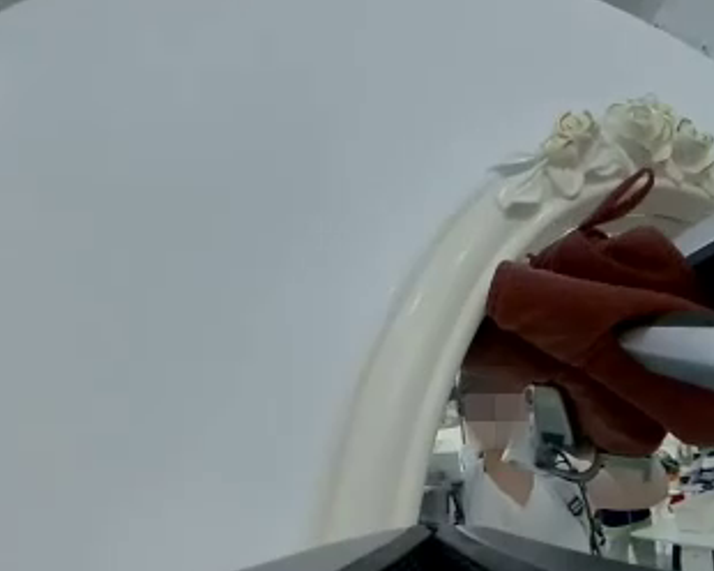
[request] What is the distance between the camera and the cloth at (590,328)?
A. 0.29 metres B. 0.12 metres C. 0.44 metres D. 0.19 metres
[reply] B. 0.12 metres
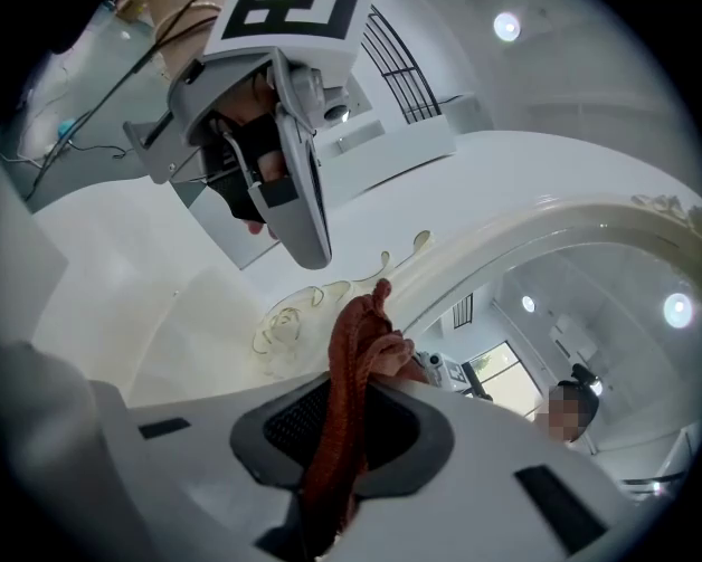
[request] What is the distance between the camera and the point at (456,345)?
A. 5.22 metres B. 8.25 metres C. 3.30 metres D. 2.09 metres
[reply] A. 5.22 metres
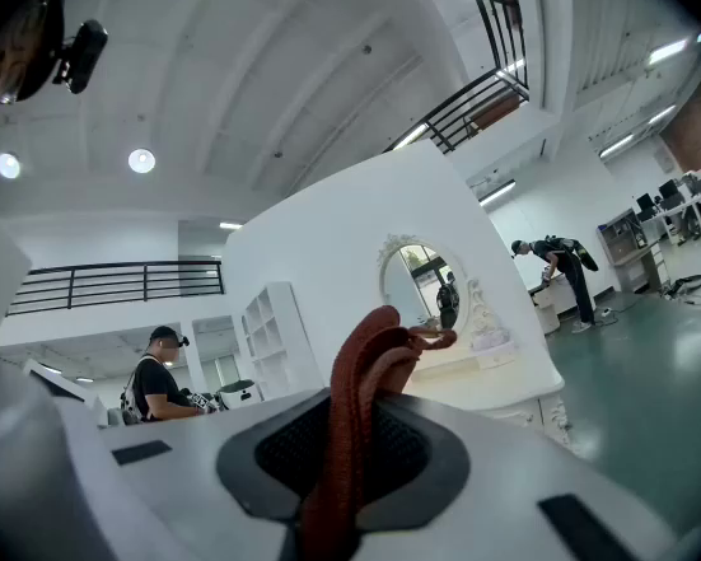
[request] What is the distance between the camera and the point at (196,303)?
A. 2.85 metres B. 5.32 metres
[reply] A. 2.85 metres
